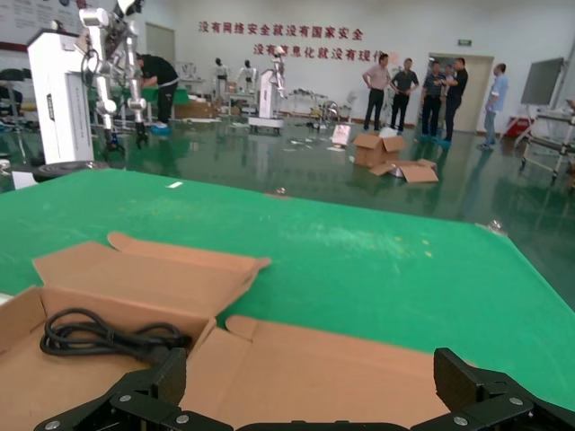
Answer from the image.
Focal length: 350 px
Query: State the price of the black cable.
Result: Can't tell from the photo.
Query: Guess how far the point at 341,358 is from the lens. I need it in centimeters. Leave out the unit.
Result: 40
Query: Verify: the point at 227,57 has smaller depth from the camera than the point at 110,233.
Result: No.
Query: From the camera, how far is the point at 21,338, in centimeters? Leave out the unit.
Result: 42
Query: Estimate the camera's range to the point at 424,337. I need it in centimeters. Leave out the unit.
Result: 47
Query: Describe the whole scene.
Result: A green-covered table fills the foreground, with an open cardboard box holding a coiled black cable. Behind it is a large room with a shiny green floor, several robots with arms and more cardboard boxes. A group of people stands near the back wall, and another person bends over on the left.
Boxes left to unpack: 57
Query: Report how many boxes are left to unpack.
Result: There are 57 boxes left to unpack.
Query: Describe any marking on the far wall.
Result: Two lines of red Chinese characters run across the white wall.
